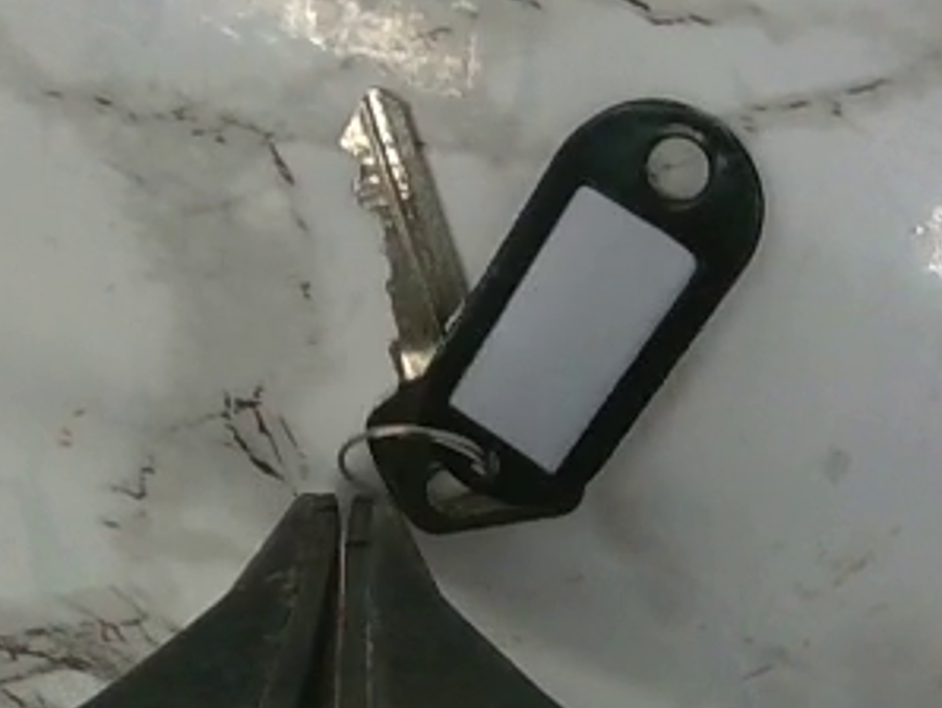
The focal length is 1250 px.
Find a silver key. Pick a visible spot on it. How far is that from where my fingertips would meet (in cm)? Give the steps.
Where the fingertips would meet: pixel (343, 525), depth ~ 14.9 cm
Silver key: pixel (396, 181), depth ~ 13.3 cm
Ahead = object depth - fingertip depth = 13.3 - 14.9 = -1.6 cm
Right of the fingertips ~ 0.6 cm
Down from the fingertips ~ -3.9 cm
Distance = sqrt(ahead**2 + right**2 + down**2) = sqrt((-1.6)**2 + 0.6**2 + (-3.9)**2) = 4.3 cm
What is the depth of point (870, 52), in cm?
11.5
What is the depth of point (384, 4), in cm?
12.5
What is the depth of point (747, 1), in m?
0.116
